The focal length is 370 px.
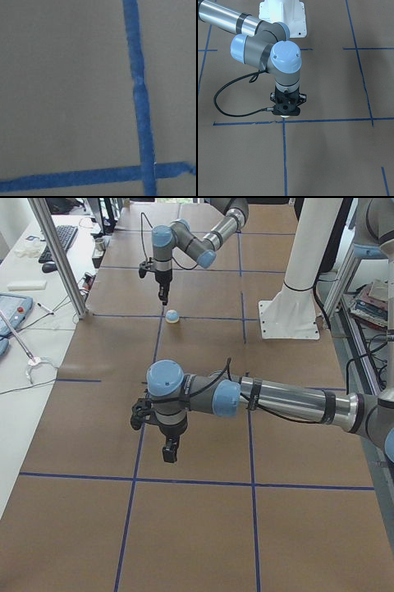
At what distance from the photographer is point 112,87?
25.6 centimetres

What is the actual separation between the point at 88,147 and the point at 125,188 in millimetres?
37

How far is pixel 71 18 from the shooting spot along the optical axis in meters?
0.257

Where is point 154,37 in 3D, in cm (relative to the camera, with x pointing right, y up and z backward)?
(3.8, 4.1, -25.5)

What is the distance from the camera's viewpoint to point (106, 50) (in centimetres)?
25.6

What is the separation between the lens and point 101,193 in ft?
0.841

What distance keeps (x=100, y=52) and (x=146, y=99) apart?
0.148 feet

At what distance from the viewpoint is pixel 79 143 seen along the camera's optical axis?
0.842ft

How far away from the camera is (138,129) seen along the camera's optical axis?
0.255 metres

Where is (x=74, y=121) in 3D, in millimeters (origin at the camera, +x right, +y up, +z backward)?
(-16, -16, -257)

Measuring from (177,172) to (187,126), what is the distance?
0.102 feet

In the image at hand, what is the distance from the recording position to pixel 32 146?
0.258m

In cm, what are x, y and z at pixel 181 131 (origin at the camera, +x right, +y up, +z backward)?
(5.6, -2.3, -25.4)

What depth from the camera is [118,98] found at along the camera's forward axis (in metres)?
0.256

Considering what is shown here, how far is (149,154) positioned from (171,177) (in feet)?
0.069

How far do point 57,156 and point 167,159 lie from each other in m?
0.074

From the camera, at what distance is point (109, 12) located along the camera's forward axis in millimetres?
256
